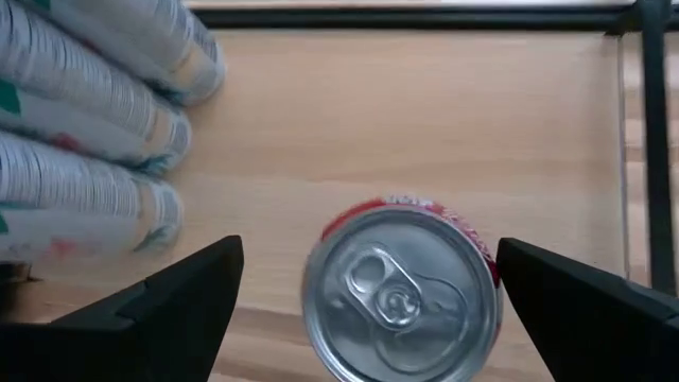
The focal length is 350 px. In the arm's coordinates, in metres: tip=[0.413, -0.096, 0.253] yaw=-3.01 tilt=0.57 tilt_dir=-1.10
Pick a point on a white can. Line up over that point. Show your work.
White can: at (76, 105)
Going straight down, the gripper lands at: (400, 250)
Gap right in the image: about -0.145 m
Gap up in the image: about 0.069 m
Image right, in the arm's axes = (cos(yaw), sin(yaw)) = (cos(-3.01), sin(-3.01)) = (-0.991, -0.131)
Image up, in the arm's axes = (-sin(yaw), cos(yaw)) = (0.131, -0.991)
Move = gap right * image right + gap up * image up = -0.145 * (-0.991, -0.131) + 0.069 * (0.131, -0.991) = (0.153, -0.049) m
Goal = tip + move = (0.413, -0.096) + (0.153, -0.049) = (0.566, -0.145) m
Length of the move = sqrt(0.153^2 + (-0.049)^2) = 0.161 m
Already lined up (within 0.02 m)? 0.161 >= 0.02, so no
